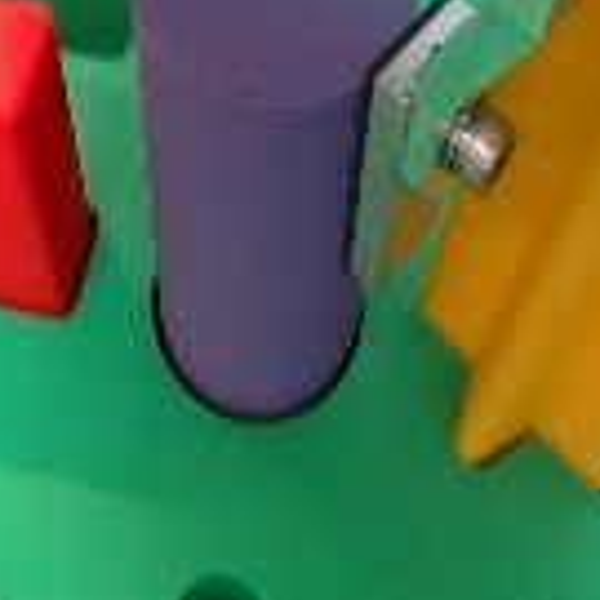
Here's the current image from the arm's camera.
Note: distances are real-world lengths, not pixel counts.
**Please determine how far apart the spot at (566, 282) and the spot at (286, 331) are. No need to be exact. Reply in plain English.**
0.05 meters

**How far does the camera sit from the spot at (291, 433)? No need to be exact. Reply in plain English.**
It's 0.16 meters away.

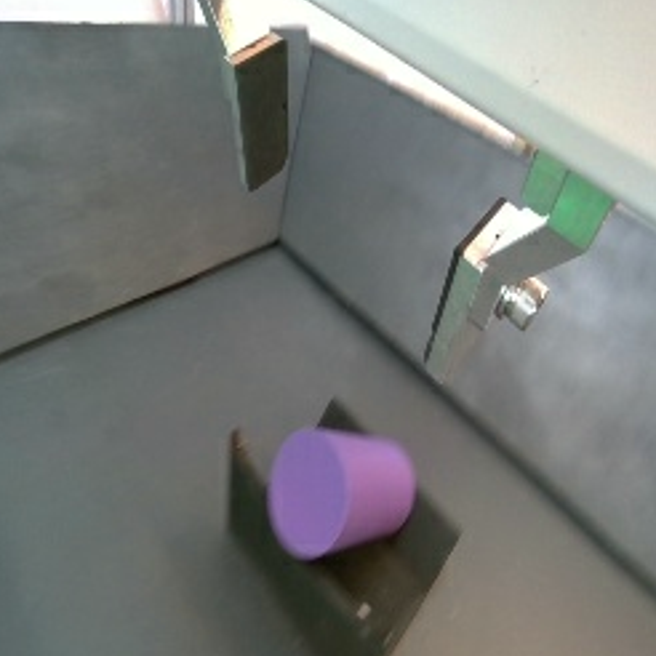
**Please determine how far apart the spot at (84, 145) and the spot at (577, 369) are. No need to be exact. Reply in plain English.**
0.48 meters

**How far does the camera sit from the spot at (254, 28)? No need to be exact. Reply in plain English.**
It's 0.14 meters away.

